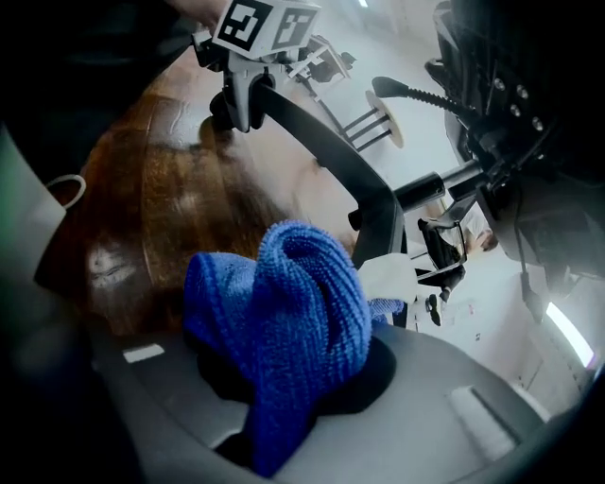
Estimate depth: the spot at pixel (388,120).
Approx. 1460 mm
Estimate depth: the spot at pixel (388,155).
Approx. 1978 mm
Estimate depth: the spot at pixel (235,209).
Approx. 177 mm
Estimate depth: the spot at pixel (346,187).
Approx. 225 mm
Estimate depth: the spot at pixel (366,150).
Approx. 2140 mm
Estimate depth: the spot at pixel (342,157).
Approx. 193 mm
